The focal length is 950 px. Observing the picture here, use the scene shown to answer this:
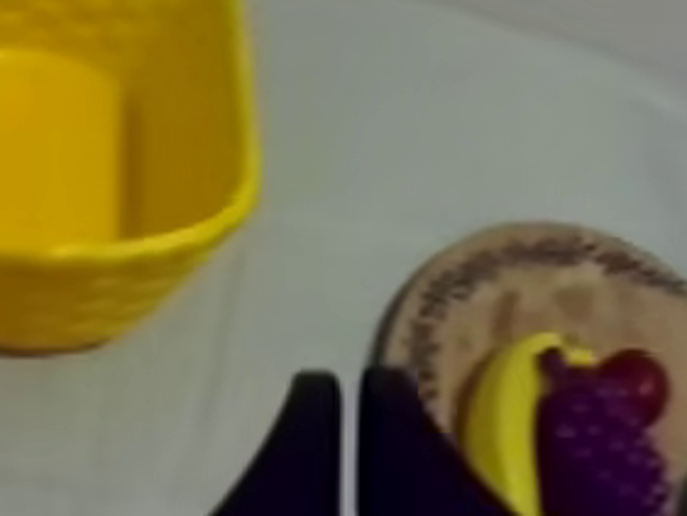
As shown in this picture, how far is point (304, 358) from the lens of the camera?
52.5cm

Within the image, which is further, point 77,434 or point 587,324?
point 587,324

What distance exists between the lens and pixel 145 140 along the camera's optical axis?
1.771 ft

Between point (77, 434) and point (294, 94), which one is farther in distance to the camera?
point (294, 94)

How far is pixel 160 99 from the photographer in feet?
1.791

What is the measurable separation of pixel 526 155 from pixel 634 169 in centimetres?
10.9

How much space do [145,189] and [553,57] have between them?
423 mm

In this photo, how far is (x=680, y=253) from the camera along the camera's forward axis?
71.1 cm

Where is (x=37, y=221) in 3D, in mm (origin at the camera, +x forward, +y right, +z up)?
(492, -165, 19)

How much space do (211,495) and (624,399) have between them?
235mm

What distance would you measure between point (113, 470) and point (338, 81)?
337 millimetres

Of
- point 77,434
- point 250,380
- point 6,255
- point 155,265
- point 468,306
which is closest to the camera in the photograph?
point 6,255

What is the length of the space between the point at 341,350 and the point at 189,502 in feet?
0.436

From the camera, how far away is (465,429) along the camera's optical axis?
0.514m

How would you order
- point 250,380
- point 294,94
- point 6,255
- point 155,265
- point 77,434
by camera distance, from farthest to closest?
point 294,94
point 250,380
point 77,434
point 155,265
point 6,255

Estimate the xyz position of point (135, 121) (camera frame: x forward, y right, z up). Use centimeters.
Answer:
(55.4, -12.4, 8.1)

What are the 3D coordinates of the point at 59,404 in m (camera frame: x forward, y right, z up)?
(0.451, -0.140, -0.074)

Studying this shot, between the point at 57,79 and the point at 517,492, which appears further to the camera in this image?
the point at 57,79

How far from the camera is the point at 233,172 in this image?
0.433 metres

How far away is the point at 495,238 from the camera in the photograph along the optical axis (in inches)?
24.22

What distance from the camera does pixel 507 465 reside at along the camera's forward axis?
0.481 metres

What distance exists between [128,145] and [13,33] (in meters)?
0.101

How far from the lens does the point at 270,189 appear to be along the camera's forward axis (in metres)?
0.583
